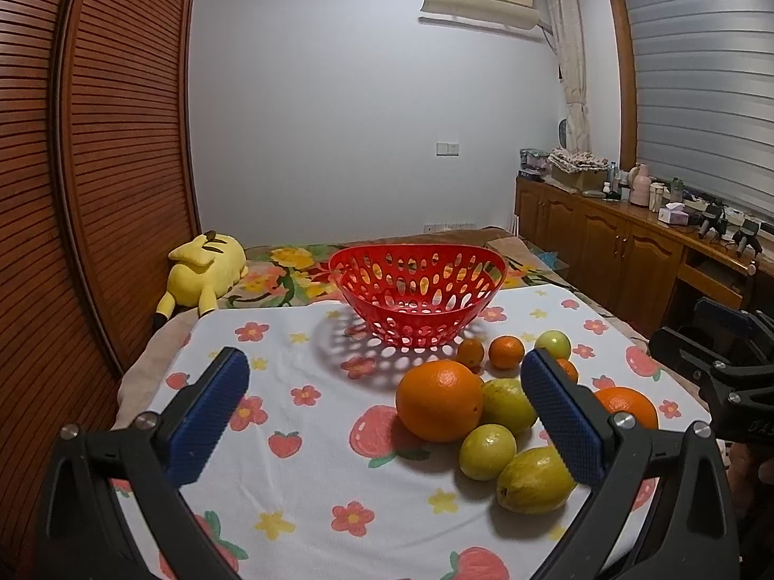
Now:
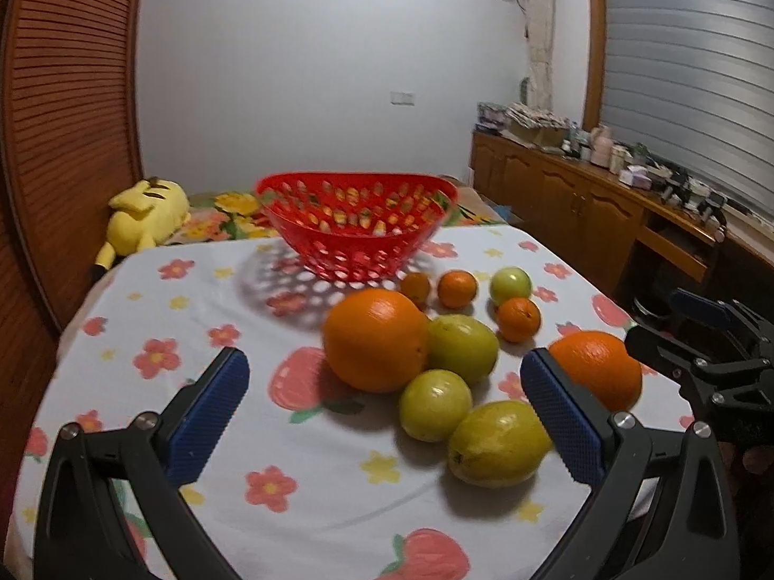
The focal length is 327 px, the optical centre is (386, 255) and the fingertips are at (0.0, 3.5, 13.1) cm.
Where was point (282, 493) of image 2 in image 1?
[362, 522]
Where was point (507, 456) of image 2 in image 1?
[542, 489]
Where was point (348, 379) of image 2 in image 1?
[417, 432]
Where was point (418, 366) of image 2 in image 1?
[475, 422]
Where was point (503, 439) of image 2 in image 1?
[540, 476]
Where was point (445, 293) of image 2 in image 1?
[496, 356]
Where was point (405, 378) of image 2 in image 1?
[464, 431]
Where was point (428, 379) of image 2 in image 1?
[482, 432]
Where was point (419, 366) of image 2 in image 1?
[475, 421]
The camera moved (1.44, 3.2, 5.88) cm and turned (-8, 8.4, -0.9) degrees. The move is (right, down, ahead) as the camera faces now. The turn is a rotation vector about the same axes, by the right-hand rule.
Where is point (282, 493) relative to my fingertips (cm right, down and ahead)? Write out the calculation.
Match in image 1: (362, 522)
Lens distortion: too large to triangulate
Depth ≈ 16.1 cm
Right of the camera ≈ -6.7 cm
Down from the camera ≈ 15.4 cm
From the fingertips = (right, down, depth) − fingertips = (-6.7, 15.4, 16.1) − (0.0, 3.5, 13.1) = (-6.7, 11.9, 3.0) cm
Between the fingers? no
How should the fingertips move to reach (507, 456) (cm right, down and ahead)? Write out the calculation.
Match in image 1: (542, 489)
Lens distortion: too large to triangulate
Depth ≈ 15.1 cm
Right of the camera ≈ 6.9 cm
Down from the camera ≈ 11.5 cm
From the fingertips = (right, down, depth) − fingertips = (6.9, 11.5, 15.1) − (0.0, 3.5, 13.1) = (6.9, 8.0, 2.0) cm
Between the fingers? no
